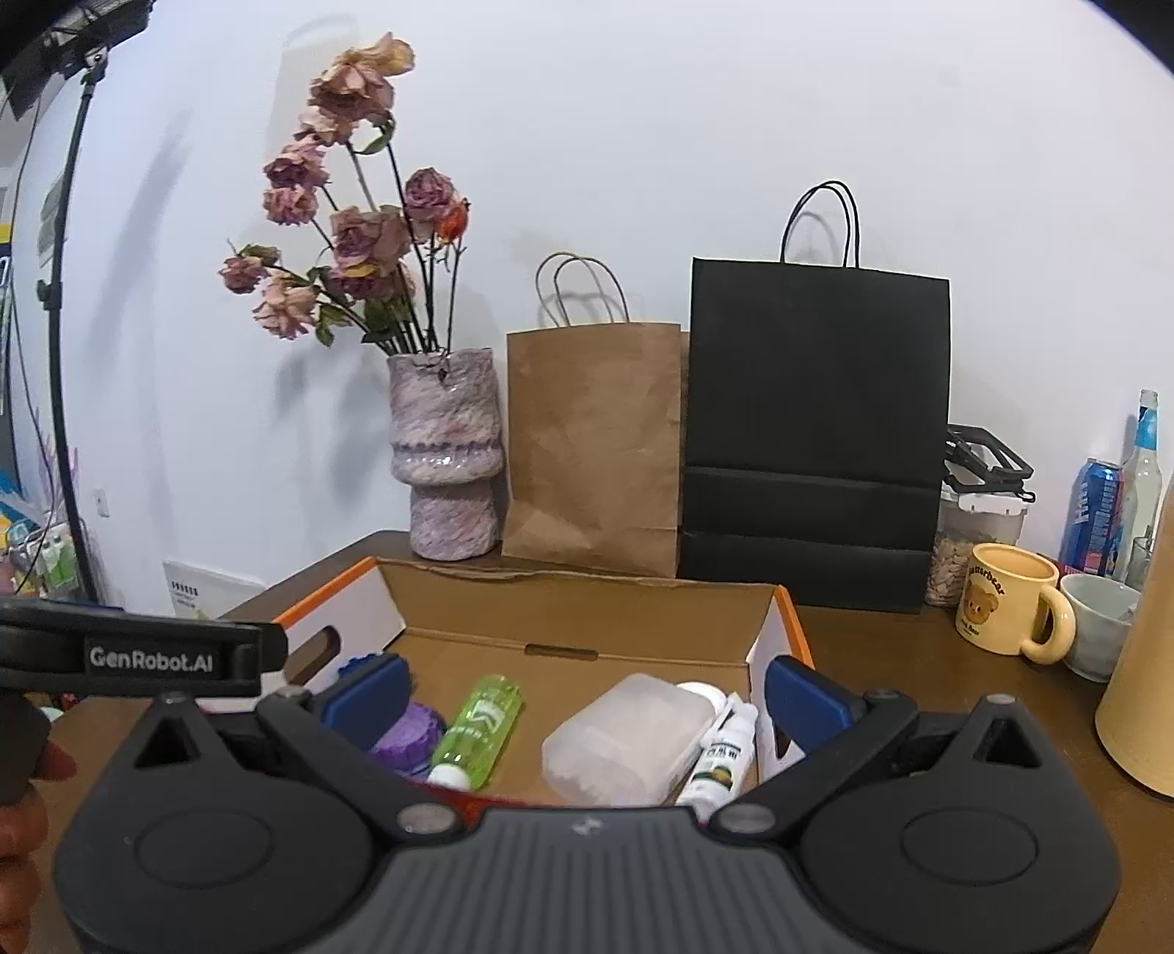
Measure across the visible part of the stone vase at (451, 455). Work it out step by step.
Actual size ≈ 13.0 cm
Opposite edges: (393, 458), (503, 453)
Size in the image = sqrt((503 - 393)^2 + (458 - 453)^2) = 110 px
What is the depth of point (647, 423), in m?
0.57
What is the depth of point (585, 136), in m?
0.54
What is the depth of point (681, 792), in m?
0.25
